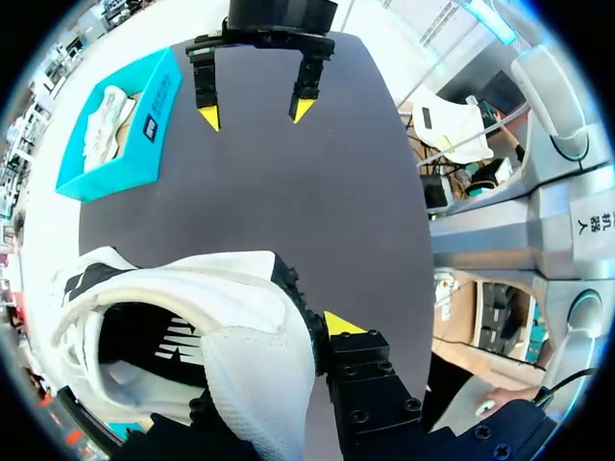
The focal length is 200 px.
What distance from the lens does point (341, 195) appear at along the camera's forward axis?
42.4cm

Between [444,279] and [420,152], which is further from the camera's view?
[420,152]

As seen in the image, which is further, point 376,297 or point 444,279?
point 444,279

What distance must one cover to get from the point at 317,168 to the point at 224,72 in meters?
0.419

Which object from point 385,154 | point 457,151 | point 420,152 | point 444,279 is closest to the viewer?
point 385,154

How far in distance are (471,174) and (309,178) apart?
184.4 cm

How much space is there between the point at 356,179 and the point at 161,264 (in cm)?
46.3

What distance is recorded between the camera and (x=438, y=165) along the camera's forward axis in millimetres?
1194

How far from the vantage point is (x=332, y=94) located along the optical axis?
45.3 centimetres

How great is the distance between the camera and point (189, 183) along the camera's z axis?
0.373 meters

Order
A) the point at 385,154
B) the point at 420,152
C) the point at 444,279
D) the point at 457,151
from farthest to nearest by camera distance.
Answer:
the point at 420,152, the point at 457,151, the point at 444,279, the point at 385,154

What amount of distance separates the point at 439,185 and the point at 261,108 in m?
1.071

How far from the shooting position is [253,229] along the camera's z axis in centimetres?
38.7

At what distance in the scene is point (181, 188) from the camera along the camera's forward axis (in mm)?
369

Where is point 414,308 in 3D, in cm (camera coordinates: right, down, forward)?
(26.8, 18.2, 42.8)

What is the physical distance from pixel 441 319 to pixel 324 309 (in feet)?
4.865

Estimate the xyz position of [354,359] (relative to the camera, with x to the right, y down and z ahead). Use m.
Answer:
(0.020, 0.053, 0.073)

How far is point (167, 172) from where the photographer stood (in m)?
0.366

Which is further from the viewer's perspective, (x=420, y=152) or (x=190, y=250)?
(x=420, y=152)

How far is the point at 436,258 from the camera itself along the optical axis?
77.2 cm

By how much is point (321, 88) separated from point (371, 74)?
223 millimetres

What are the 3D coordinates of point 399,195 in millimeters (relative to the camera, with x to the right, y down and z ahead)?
(225, -96, 449)

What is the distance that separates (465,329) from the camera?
1.335 meters
